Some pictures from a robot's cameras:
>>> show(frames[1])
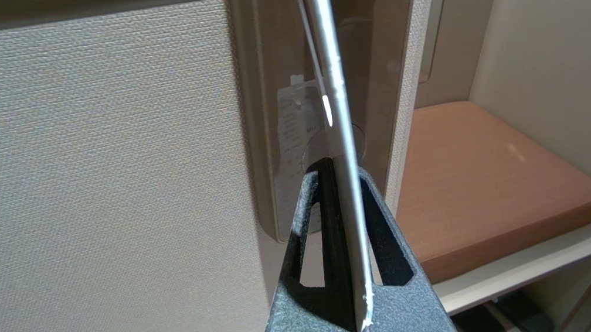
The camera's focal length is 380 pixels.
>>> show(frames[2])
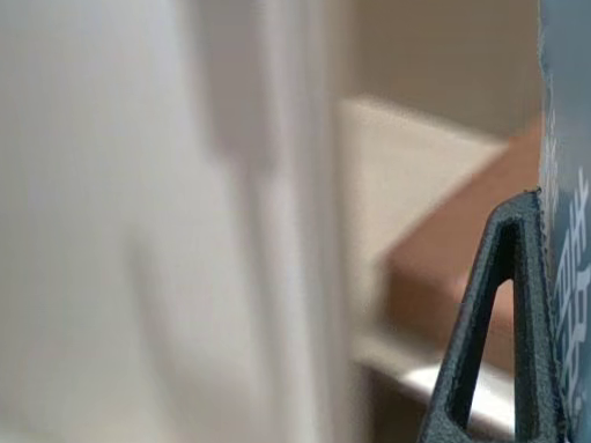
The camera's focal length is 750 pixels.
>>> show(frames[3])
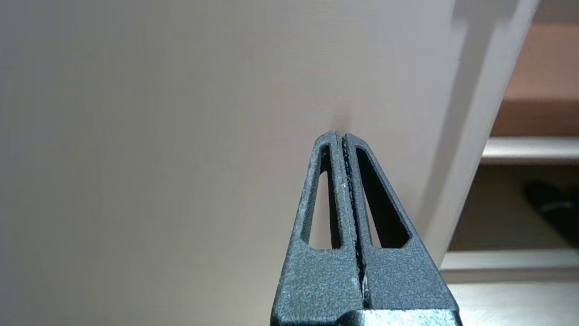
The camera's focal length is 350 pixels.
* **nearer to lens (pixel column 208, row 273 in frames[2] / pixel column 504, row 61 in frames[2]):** Pixel column 208, row 273 in frames[2]
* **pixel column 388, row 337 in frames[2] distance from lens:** 802 mm
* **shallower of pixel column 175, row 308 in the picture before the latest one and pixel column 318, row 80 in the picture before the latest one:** Pixel column 318, row 80 in the picture before the latest one
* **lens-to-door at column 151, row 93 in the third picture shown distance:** 445 mm
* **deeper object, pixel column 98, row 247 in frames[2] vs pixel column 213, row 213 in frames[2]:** Pixel column 98, row 247 in frames[2]
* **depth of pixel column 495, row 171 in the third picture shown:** 1073 mm
